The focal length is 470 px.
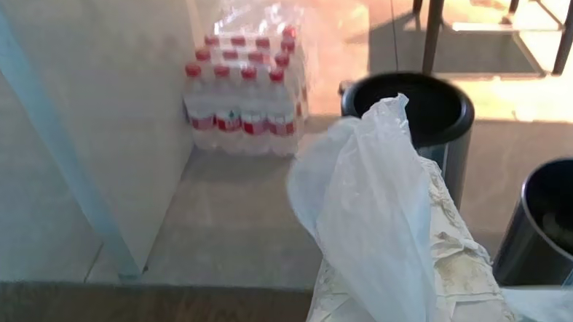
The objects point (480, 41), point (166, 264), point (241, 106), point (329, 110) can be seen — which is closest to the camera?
point (166, 264)

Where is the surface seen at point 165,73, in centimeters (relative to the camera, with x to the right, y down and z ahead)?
(-24.9, -18.1, 104.6)

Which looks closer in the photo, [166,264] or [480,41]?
[166,264]

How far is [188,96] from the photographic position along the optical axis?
3.621 ft

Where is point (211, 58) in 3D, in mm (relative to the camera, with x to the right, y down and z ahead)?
(-164, -227, 1106)

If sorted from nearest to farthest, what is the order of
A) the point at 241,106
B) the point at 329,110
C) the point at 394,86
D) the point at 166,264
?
the point at 394,86
the point at 166,264
the point at 241,106
the point at 329,110

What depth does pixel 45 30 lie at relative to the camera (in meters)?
0.667

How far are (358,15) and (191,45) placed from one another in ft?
2.422

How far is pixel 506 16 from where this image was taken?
164.5 centimetres

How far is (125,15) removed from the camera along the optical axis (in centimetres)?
87.8

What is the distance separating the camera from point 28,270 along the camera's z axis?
95.5 cm

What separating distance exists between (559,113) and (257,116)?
0.807m

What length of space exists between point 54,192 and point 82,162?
434 mm

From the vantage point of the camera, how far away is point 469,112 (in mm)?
728

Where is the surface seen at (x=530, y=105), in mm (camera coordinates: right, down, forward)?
(669, -155, 1236)

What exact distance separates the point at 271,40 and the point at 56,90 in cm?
58.0

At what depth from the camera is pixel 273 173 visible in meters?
1.109

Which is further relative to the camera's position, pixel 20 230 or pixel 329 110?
pixel 329 110

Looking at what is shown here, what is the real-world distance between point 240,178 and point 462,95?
0.546m

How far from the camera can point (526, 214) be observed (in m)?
0.583

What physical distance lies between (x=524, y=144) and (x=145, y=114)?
0.872 m

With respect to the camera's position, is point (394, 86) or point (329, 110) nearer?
point (394, 86)

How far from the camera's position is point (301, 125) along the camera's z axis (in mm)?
1168
